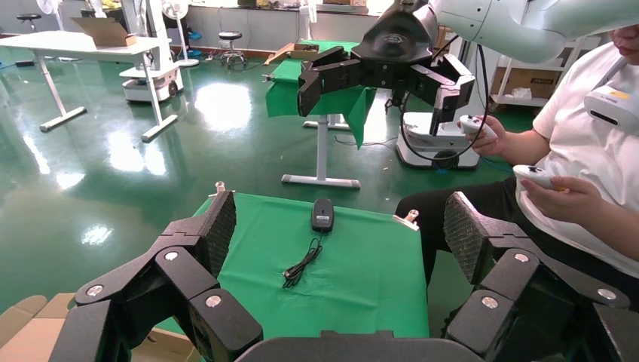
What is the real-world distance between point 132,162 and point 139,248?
1.021 metres

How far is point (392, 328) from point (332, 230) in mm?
290

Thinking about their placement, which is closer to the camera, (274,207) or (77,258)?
(274,207)

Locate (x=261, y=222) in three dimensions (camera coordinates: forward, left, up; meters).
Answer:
(0.847, 0.153, -0.096)

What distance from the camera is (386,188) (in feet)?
7.886

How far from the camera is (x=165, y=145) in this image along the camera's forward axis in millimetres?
2819

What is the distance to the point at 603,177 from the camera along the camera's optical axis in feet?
1.883

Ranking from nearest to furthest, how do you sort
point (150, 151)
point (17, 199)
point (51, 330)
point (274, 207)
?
point (51, 330), point (274, 207), point (17, 199), point (150, 151)

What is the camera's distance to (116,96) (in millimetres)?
3731

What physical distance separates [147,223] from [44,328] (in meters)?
1.565

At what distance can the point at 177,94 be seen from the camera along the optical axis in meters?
3.851

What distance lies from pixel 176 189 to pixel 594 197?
90.93 inches

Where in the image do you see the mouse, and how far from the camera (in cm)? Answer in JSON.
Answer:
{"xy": [323, 216], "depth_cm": 83.9}

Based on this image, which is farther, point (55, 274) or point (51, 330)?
point (55, 274)

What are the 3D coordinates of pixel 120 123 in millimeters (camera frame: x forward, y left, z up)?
(3145, 1926, 595)

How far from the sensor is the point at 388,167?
8.696ft

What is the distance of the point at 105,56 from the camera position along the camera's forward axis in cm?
250.1

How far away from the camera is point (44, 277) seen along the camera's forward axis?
1.647m
